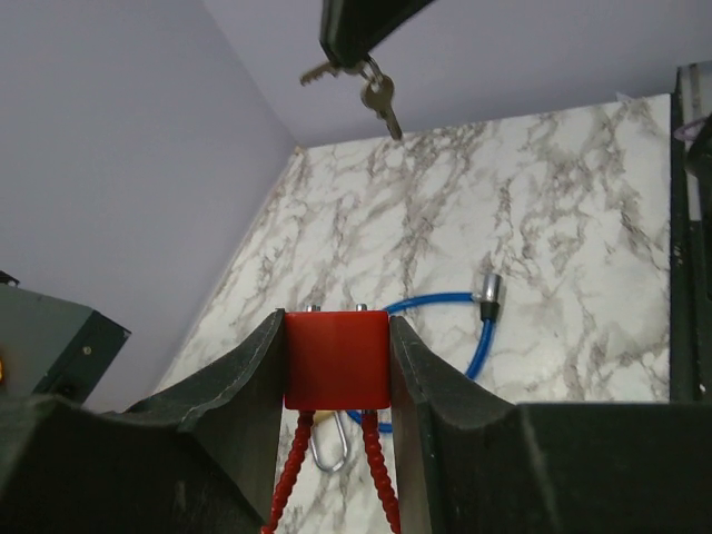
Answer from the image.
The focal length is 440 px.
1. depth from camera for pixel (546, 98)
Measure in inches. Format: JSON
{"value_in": 29.3}
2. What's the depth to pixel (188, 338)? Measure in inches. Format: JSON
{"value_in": 31.0}
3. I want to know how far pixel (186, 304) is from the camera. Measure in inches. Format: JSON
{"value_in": 31.5}
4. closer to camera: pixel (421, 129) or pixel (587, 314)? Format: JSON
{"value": "pixel (587, 314)"}
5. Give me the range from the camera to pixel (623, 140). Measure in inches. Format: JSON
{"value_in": 24.4}
